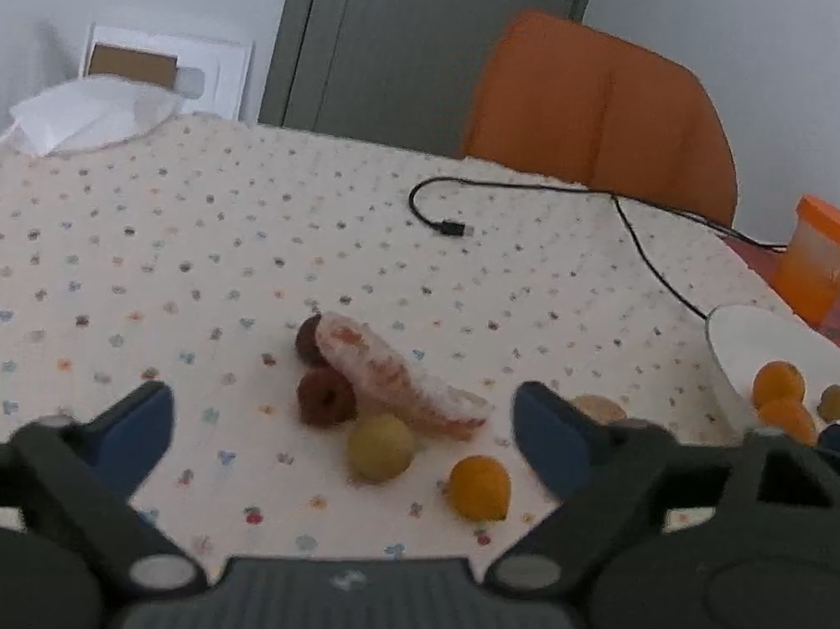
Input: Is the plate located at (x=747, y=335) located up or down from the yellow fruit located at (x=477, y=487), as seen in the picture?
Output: up
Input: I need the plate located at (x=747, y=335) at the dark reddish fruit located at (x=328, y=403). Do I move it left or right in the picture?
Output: left
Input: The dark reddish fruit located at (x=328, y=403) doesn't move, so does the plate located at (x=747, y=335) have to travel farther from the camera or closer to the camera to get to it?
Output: closer
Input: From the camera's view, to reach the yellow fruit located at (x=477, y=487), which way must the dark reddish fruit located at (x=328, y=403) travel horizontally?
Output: right
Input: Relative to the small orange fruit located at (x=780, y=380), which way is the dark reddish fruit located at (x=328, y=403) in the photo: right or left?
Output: left
